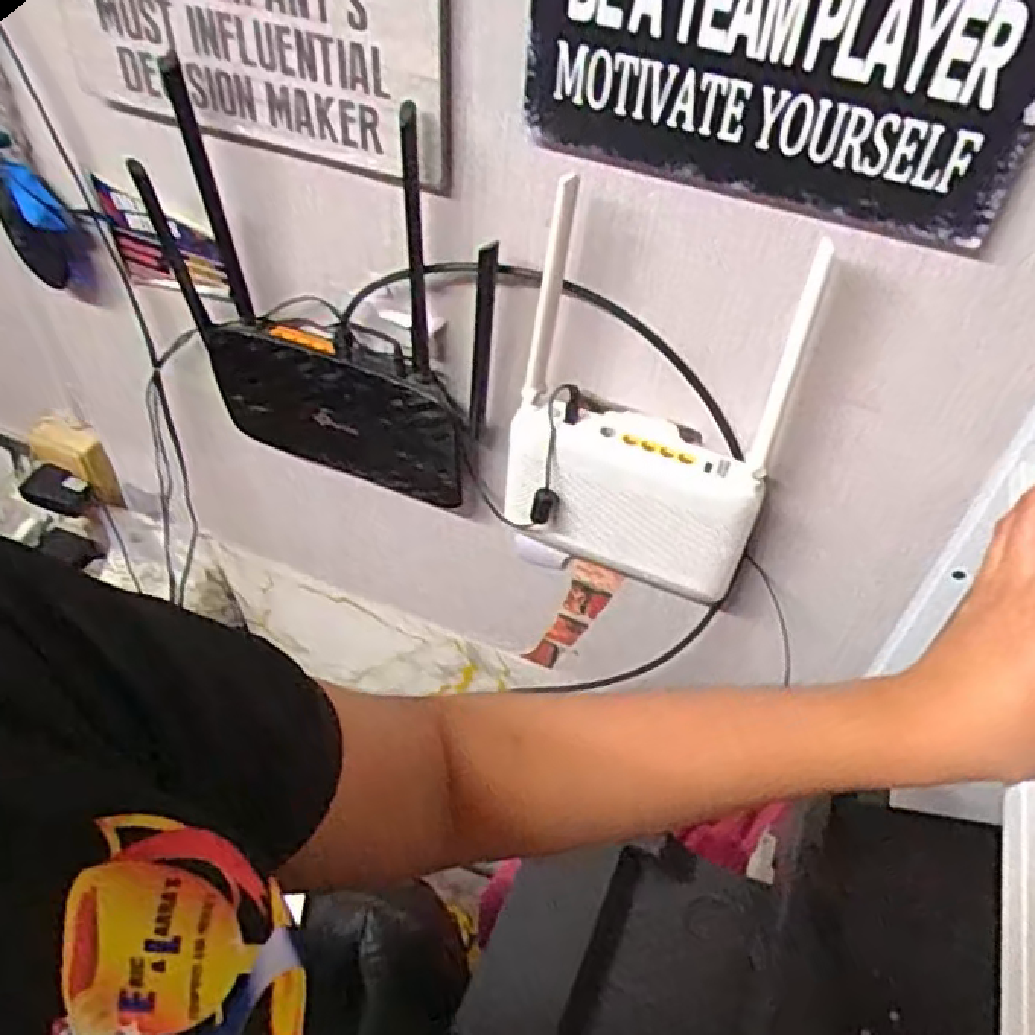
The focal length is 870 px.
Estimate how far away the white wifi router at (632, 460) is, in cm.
58.7
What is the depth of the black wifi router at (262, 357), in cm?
65.5
